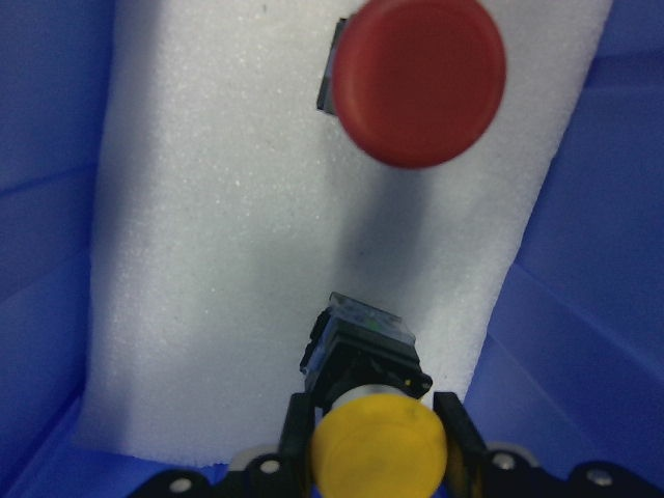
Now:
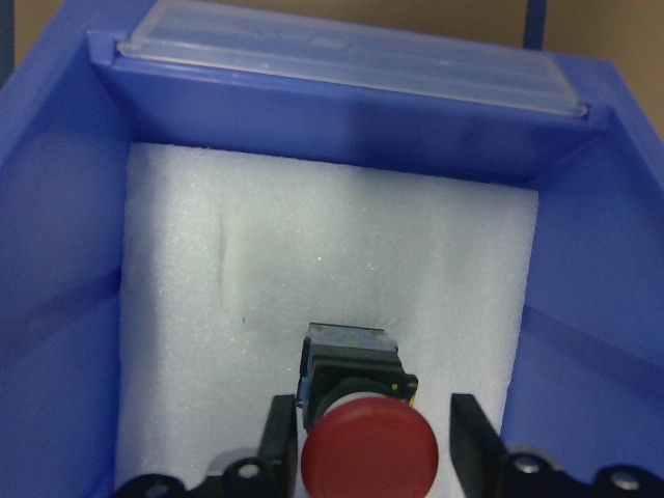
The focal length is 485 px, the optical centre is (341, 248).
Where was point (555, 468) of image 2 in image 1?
on the gripper
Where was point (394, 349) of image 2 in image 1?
moved
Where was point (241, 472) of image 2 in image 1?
on the gripper
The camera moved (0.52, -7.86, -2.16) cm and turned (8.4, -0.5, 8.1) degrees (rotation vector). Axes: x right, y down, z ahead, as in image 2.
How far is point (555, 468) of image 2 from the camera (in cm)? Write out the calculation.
In image 1: it moves with the camera, so can't triangulate
Estimated depth ≈ 10.7 cm
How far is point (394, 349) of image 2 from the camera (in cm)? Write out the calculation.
In image 1: it moved, so can't triangulate
Estimated depth ≈ 18.1 cm
